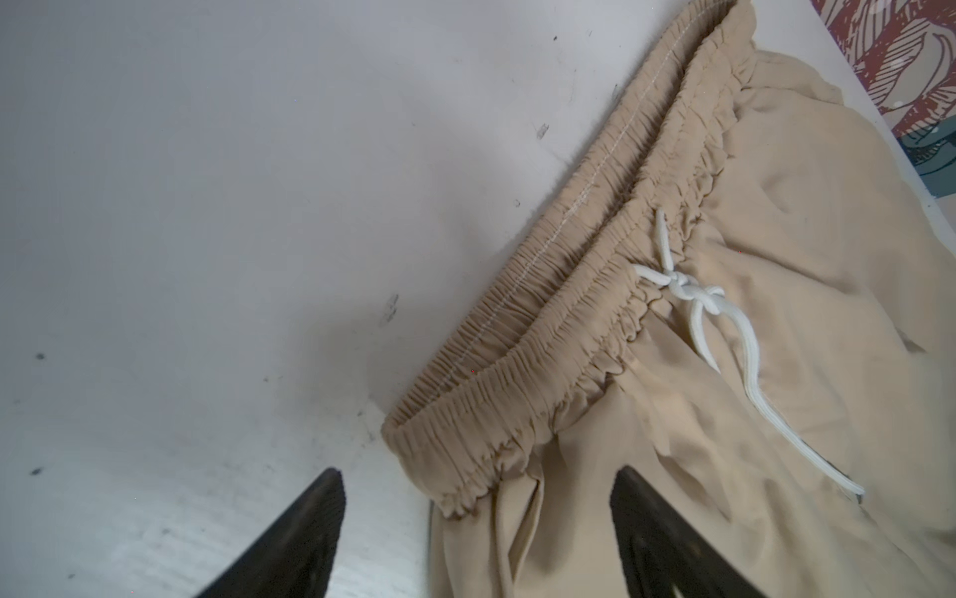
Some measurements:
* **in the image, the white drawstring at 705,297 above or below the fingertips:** Above.
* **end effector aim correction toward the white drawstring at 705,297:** Right by 11.3 cm; up by 1.2 cm.
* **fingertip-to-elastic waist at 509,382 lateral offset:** Right by 1.5 cm.
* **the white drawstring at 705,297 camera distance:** 16.4 cm.
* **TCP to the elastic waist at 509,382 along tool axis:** 4.4 cm.
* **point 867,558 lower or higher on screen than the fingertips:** Lower.
